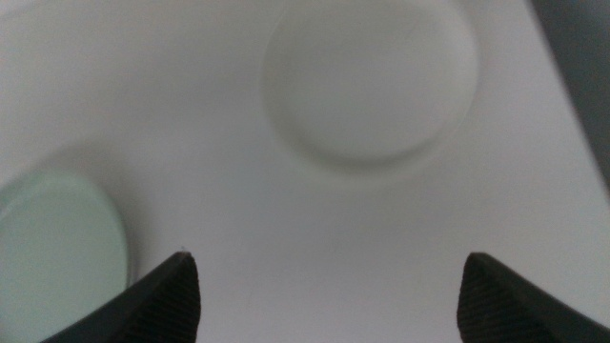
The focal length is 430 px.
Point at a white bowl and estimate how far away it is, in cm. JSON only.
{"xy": [370, 81], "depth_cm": 39.0}
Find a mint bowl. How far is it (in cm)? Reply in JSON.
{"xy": [57, 249], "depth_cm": 43.4}
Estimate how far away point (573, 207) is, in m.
0.341
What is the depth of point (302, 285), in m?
0.371
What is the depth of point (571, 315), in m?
0.083
